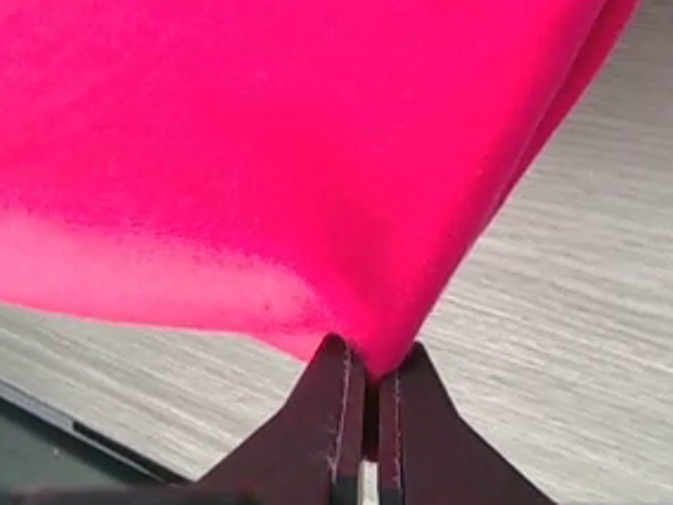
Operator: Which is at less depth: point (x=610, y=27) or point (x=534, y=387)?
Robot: Point (x=610, y=27).
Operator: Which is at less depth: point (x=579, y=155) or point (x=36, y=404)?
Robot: Point (x=579, y=155).
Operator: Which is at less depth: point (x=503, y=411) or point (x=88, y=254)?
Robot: Point (x=88, y=254).
